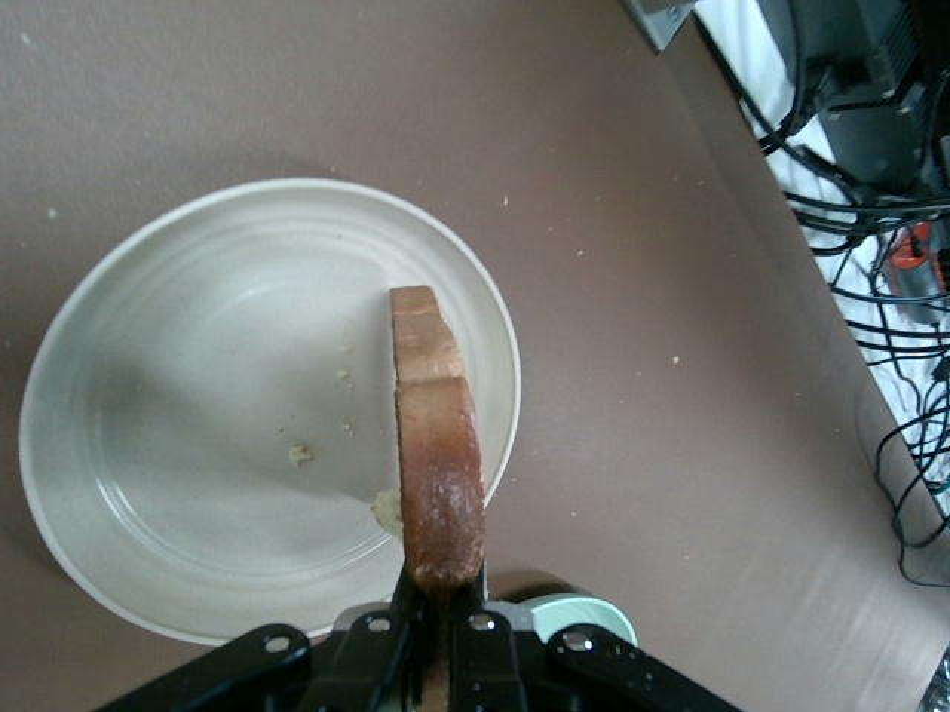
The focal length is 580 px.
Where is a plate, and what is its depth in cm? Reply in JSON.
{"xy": [223, 344], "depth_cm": 22.7}
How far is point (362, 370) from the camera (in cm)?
26.4
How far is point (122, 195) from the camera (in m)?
0.20
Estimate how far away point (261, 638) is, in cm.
11.0
